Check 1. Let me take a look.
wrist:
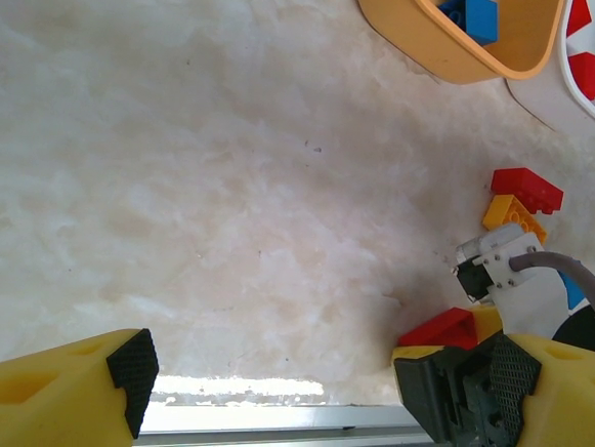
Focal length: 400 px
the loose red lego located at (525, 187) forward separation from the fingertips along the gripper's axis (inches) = 9.9
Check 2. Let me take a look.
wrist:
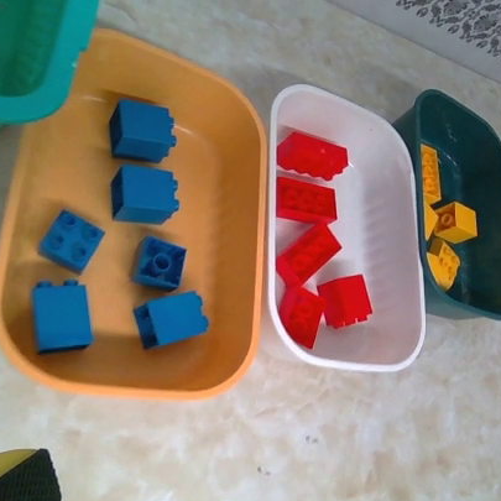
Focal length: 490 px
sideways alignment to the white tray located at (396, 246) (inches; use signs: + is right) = 4.0
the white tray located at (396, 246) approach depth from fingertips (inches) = 14.9
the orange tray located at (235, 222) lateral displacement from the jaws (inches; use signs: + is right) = -1.8
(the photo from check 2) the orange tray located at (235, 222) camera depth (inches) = 15.3
